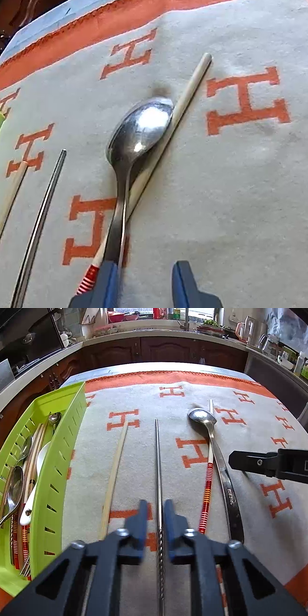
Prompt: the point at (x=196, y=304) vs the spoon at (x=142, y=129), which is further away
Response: the spoon at (x=142, y=129)

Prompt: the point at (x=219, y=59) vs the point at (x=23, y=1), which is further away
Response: the point at (x=23, y=1)

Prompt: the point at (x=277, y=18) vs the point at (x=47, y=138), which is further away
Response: the point at (x=47, y=138)

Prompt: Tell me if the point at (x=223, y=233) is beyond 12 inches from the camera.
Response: no

